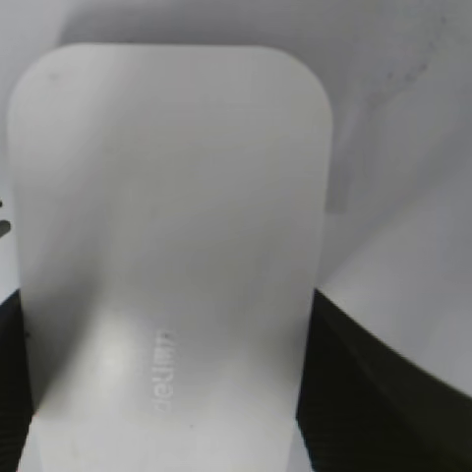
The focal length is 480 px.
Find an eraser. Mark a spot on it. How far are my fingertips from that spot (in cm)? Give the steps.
Where the fingertips would meet: pixel (162, 319), depth ≈ 12.1 cm
Eraser: pixel (170, 247), depth ≈ 9.5 cm
Ahead = object depth - fingertip depth = 9.5 - 12.1 = -2.6 cm
Right of the fingertips ≈ 0.2 cm
Down from the fingertips ≈ -2.0 cm
Total distance = √(ahead² + right² + down²) = √((-2.6)² + 0.2² + (-2.0)²) = 3.3 cm
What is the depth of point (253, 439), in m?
0.112
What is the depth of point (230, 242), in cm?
9.5
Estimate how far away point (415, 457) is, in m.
0.061
